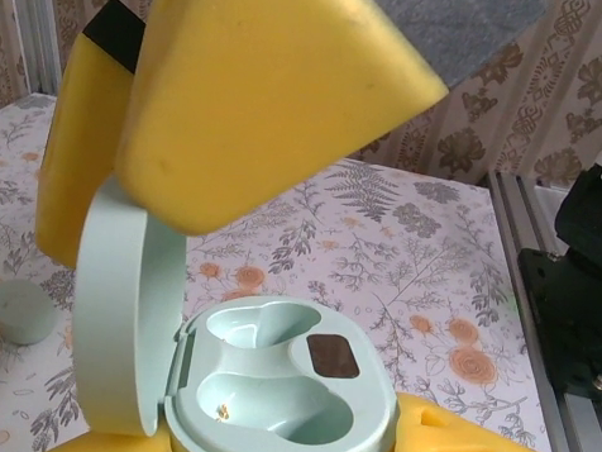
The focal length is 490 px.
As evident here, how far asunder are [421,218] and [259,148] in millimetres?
568

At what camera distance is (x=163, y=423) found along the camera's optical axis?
0.241 feet

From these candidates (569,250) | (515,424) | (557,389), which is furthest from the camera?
(569,250)

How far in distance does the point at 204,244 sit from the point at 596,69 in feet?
1.81

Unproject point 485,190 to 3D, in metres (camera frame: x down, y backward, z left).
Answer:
(-0.048, -0.696, -0.253)

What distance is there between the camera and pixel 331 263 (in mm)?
508

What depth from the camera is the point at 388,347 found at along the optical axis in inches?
16.59

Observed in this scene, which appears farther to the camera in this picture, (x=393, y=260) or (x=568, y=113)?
(x=568, y=113)

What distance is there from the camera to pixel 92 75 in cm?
13.2

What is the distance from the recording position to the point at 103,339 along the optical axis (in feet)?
0.20

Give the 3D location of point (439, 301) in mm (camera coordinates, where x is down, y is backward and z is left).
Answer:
(74, -483, -134)

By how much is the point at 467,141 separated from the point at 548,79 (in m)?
0.13

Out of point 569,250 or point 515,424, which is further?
point 569,250

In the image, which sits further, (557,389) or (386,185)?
(386,185)

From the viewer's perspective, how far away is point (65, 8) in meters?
0.75

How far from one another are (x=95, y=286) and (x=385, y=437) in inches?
1.88

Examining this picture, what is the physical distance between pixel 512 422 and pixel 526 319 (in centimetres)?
13.4

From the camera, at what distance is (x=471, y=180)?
769 mm

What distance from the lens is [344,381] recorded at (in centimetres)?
8.4

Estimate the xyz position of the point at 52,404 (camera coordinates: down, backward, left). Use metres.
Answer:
(0.123, -0.325, 0.172)

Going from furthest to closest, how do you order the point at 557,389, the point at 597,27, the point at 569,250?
1. the point at 597,27
2. the point at 569,250
3. the point at 557,389

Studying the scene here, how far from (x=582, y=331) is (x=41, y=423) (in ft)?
1.49

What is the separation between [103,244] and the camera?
0.200ft
